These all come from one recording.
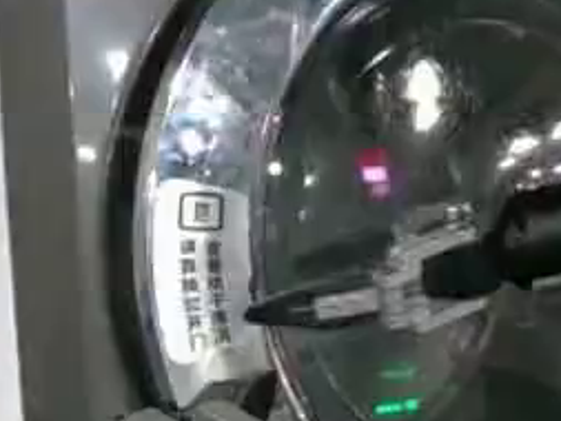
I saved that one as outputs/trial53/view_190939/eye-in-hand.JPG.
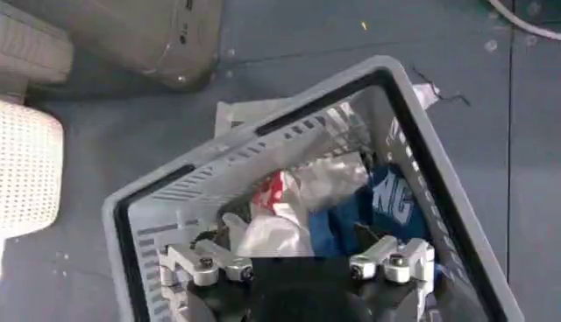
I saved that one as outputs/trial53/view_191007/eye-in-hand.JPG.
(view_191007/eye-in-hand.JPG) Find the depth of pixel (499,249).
40.2 cm
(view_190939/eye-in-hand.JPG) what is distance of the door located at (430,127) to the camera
51.6 cm
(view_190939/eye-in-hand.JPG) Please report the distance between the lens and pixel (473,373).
50.2 cm
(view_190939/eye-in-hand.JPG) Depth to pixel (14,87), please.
46.1 cm
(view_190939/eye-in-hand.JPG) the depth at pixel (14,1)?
46.5 cm
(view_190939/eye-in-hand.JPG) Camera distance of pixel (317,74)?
48.6 cm
